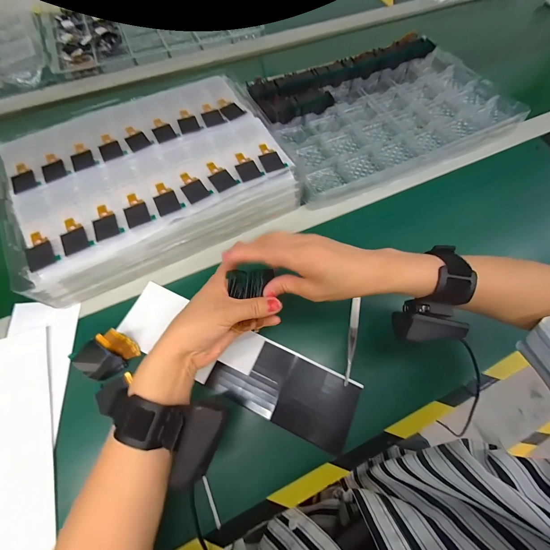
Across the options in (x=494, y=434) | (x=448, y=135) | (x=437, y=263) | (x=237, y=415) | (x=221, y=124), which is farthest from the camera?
(x=494, y=434)

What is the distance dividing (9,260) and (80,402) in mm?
188

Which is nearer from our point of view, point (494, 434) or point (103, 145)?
point (103, 145)

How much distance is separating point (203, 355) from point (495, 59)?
1.249m

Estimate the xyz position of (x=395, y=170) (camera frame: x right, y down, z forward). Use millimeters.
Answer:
(206, -178, 463)

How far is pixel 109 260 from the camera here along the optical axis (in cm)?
32.6

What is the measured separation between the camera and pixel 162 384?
9.03 inches

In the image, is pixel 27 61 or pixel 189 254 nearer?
pixel 189 254

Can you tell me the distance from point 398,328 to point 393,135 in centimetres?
38.5

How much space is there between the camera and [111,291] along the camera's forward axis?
371 mm

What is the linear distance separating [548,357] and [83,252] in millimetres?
474

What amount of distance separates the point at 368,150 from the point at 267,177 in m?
0.222

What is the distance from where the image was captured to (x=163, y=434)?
23.2 cm

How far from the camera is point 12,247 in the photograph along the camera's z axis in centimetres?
32.9

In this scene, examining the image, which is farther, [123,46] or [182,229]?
[123,46]

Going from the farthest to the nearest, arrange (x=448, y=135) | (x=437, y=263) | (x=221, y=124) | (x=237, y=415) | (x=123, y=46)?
(x=123, y=46), (x=448, y=135), (x=221, y=124), (x=237, y=415), (x=437, y=263)

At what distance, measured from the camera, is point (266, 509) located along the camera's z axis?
291mm

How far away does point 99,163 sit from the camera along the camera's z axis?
0.370 meters

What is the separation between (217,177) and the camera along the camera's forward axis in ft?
1.184

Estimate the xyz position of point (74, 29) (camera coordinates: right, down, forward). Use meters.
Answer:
(-0.433, -0.531, 0.587)

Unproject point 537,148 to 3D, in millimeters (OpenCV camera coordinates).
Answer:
(503, -243, 521)

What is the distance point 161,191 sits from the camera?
350mm

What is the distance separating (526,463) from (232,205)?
37.5 cm
